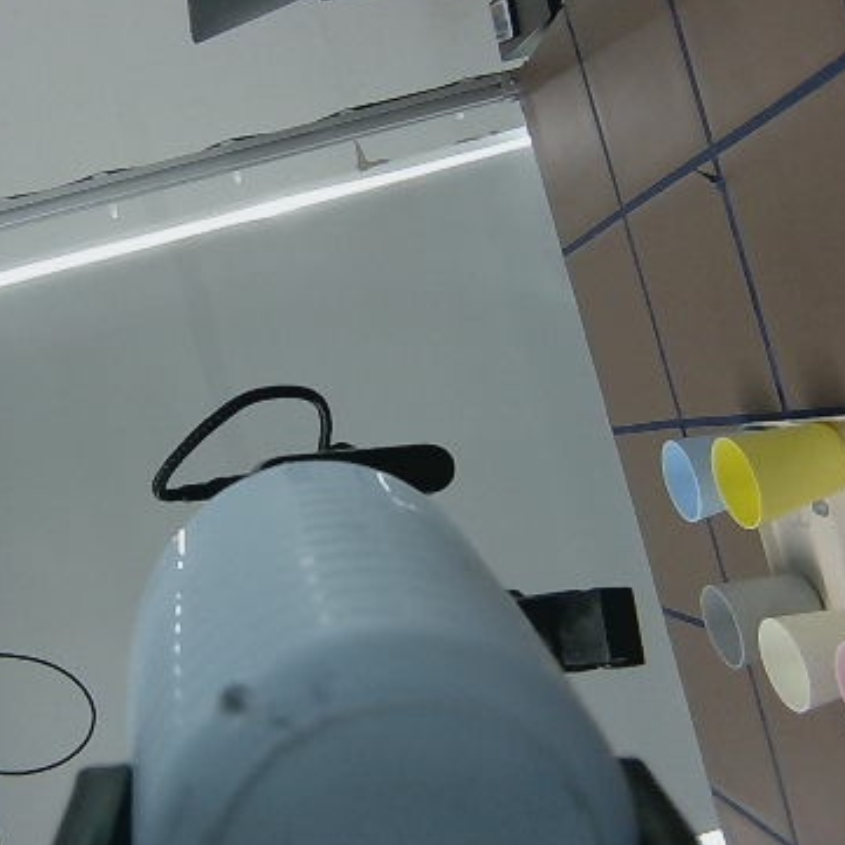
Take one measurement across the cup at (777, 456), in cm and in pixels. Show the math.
Physical span ~ 6.5 cm
Endpoints: (766, 429), (799, 506)
Span in pixels = sqrt((799 - 766)**2 + (506 - 429)**2) = 84 px
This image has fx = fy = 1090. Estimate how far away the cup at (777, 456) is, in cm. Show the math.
Distance from the camera = focal length * physical span / span in pixels = 1090 * 6.5 / 84 = 84.3 cm
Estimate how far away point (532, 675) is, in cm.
12.6
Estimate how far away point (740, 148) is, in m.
0.890
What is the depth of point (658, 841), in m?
0.128
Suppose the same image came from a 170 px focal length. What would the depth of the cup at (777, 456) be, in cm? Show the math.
Distance from the camera = focal length * physical span / span in pixels = 170 * 6.5 / 84 = 13.2 cm
